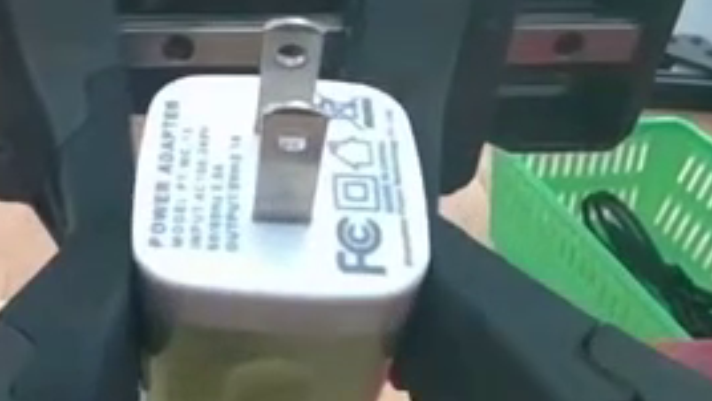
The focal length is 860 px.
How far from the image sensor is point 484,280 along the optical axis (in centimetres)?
9.0

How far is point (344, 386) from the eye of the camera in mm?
102

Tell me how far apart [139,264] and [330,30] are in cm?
9.1

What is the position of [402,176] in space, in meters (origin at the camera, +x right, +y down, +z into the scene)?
(0.005, -0.003, 0.099)

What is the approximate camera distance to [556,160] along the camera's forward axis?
1.452ft

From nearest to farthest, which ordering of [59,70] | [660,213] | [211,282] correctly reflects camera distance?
[211,282]
[59,70]
[660,213]

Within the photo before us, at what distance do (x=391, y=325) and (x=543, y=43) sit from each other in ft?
0.355

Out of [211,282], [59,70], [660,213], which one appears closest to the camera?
[211,282]

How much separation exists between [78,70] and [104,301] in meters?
0.071

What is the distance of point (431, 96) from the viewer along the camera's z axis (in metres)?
0.141

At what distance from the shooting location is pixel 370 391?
0.338 ft

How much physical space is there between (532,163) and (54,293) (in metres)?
0.370

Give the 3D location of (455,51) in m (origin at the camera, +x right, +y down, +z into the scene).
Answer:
(0.016, -0.025, 0.148)

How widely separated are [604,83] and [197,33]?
0.299 ft

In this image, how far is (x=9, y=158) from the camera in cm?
15.8

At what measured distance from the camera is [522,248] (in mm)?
408

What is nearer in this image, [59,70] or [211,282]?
[211,282]

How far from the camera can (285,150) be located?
0.089 meters

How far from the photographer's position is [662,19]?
190 millimetres

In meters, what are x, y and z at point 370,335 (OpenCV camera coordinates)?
(0.001, 0.014, 0.094)

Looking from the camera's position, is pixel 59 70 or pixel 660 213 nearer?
pixel 59 70

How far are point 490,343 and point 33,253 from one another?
1.065ft
